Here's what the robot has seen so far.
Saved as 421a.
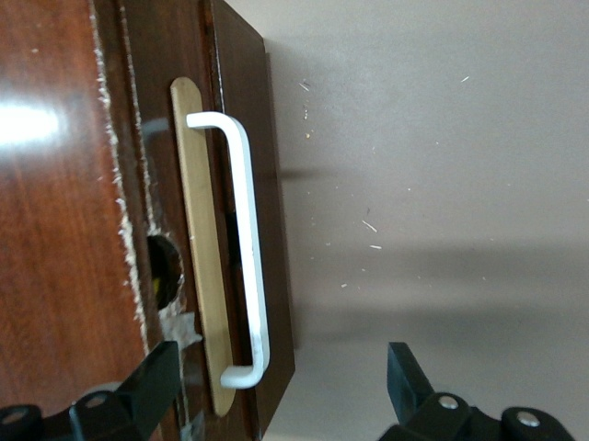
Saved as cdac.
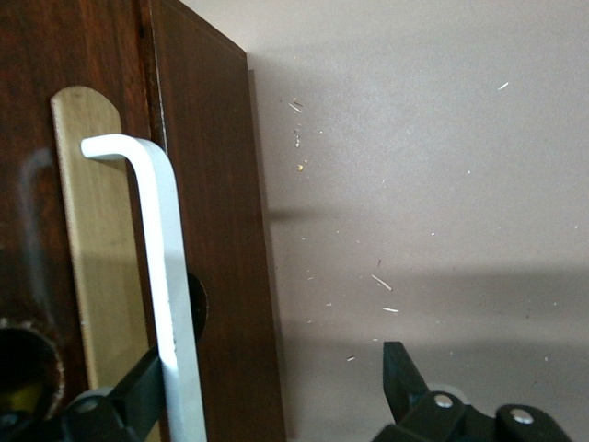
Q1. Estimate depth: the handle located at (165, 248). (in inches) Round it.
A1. The handle located at (165, 248) sits about 5 in away.

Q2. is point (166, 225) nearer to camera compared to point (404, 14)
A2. yes

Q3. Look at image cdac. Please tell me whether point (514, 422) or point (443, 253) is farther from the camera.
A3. Farther: point (443, 253)

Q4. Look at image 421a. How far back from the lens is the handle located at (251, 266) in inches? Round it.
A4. The depth is 8 in.

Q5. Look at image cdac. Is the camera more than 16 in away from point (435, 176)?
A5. no

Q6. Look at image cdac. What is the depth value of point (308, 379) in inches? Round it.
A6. About 11 in.

